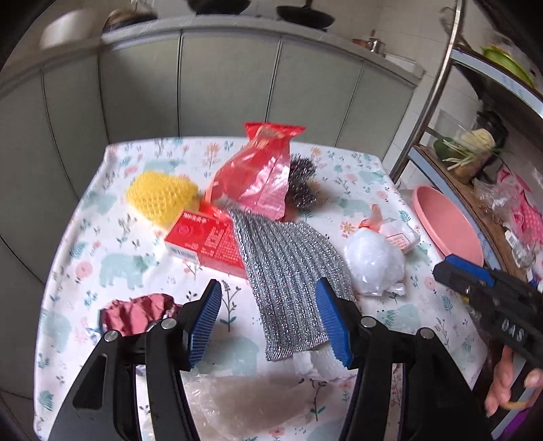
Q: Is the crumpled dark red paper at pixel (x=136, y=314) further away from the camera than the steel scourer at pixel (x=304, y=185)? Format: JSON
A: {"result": false}
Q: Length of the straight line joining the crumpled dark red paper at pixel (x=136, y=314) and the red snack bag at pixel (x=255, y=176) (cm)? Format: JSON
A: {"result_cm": 18.1}
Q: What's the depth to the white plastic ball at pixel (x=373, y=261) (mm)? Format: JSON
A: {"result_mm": 167}
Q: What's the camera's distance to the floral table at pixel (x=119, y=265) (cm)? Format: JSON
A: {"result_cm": 16.1}
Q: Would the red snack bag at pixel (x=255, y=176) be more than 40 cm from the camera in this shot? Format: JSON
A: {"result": false}
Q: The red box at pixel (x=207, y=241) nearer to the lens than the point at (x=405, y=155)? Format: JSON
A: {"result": true}
